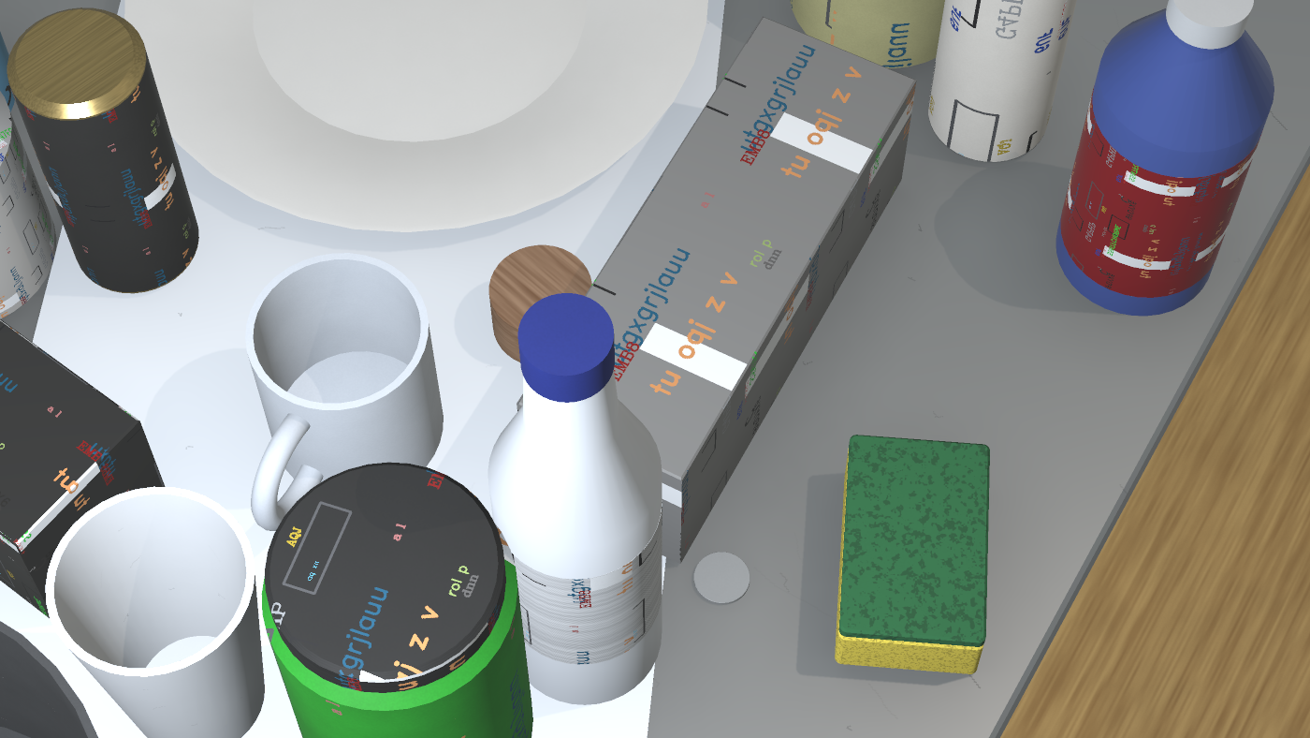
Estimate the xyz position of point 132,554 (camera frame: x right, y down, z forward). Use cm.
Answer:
(-19.2, 6.8, 90.8)

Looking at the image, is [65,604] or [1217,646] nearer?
[65,604]

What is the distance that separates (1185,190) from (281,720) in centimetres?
40.6

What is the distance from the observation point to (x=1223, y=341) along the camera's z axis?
6.096 ft

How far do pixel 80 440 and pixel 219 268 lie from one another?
14.4cm

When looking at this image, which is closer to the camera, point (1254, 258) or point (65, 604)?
point (65, 604)

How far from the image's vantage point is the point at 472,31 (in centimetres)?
111.1

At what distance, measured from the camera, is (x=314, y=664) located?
0.810 m

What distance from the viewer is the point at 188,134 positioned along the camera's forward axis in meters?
1.069

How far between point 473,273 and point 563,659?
0.674 ft

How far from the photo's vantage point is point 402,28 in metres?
1.112

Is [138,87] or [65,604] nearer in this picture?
[65,604]

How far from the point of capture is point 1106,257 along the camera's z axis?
101.5 centimetres

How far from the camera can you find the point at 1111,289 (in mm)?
1031

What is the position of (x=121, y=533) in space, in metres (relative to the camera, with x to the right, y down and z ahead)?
(-0.194, 0.060, 0.896)

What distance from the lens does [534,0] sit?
1120 millimetres

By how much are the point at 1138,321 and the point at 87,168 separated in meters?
0.436
